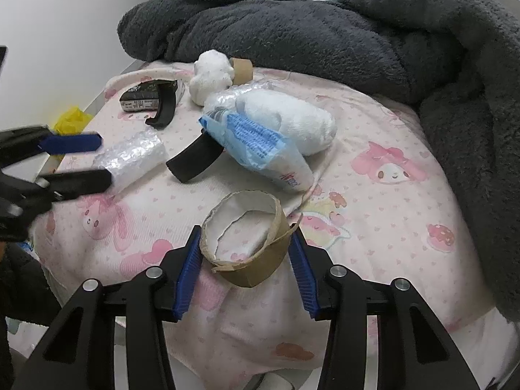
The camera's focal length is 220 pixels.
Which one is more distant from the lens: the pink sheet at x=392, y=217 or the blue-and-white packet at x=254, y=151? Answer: the pink sheet
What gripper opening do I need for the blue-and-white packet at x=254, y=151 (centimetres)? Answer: 2.3 centimetres
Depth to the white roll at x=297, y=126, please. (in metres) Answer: 0.130 metres
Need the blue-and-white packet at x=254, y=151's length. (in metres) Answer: 0.082 metres
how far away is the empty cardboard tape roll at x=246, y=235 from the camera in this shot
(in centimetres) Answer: 12.9 centimetres
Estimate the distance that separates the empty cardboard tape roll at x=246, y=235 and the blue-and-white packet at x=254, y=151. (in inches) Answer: 2.0 inches
